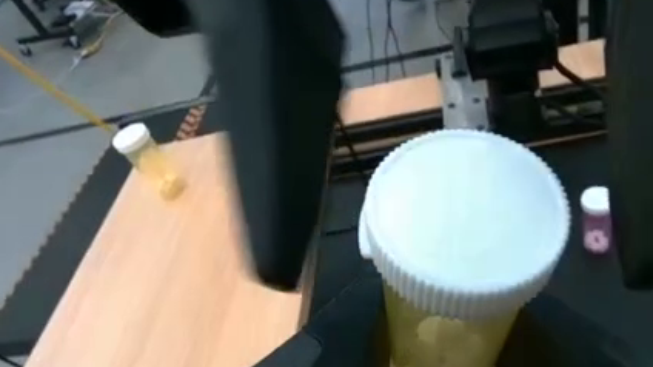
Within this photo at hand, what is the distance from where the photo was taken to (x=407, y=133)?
611 mm

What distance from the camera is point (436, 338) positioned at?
2.85 inches

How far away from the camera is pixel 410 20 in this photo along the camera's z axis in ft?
9.011

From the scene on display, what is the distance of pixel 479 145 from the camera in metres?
0.069

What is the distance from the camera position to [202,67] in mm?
3146

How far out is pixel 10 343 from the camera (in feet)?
6.437

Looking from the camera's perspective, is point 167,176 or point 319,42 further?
point 167,176

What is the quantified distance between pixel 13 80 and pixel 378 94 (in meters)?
4.139

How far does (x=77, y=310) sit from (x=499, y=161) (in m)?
0.375

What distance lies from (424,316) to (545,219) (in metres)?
0.022

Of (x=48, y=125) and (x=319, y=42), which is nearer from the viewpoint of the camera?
(x=319, y=42)

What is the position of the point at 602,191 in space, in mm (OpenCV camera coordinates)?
(226, 6, 383)

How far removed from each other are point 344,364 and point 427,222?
22mm

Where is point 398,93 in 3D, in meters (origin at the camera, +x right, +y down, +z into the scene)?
(0.100, -0.123, 0.686)

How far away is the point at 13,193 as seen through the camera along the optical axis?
2801mm

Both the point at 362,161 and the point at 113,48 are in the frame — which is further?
the point at 113,48

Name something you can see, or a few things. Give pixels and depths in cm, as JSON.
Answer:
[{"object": "yellow medicine bottle", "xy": [464, 261], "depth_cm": 5.7}, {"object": "shelf board", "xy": [159, 290], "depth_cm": 35.6}]

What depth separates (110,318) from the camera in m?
0.353
